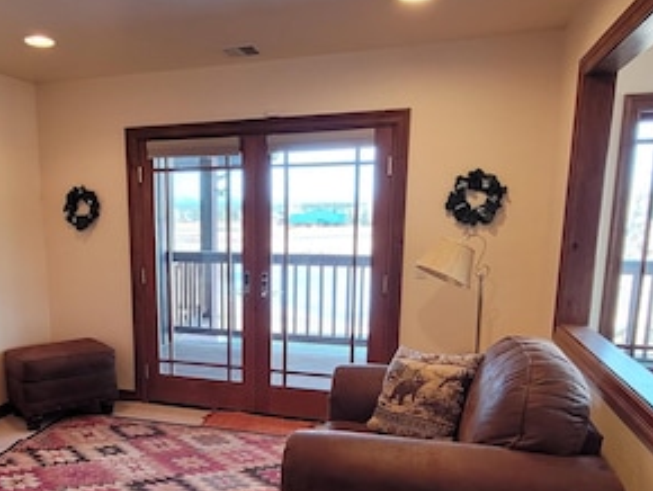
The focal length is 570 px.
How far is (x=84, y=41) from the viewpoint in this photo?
126 inches

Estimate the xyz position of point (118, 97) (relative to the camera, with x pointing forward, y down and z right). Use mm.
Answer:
(4007, -1044, -1530)

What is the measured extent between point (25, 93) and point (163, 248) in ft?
5.02

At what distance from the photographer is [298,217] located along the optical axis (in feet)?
12.9

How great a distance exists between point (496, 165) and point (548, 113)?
0.37 m

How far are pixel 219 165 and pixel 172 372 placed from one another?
1595 millimetres

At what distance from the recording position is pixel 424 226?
3781 mm

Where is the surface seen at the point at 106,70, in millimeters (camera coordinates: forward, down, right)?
(3867, -1193, -1553)

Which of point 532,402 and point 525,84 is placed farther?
point 525,84

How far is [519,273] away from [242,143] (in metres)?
1.94

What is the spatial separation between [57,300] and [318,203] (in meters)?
2.20

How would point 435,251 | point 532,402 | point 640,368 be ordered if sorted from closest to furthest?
point 532,402
point 640,368
point 435,251

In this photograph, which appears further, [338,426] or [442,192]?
[442,192]

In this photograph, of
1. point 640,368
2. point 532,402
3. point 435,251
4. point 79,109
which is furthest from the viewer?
point 79,109

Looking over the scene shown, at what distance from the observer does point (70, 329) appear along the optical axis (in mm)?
4201

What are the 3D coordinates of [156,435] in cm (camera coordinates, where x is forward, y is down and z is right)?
(347, 126, -113)

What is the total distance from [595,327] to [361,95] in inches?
75.2

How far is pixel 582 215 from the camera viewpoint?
10.2ft

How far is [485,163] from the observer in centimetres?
371

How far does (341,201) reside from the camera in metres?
3.90

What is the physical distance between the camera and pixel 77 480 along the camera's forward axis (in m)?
2.76

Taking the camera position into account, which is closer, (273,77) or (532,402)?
(532,402)

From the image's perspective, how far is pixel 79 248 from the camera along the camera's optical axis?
4.13 meters
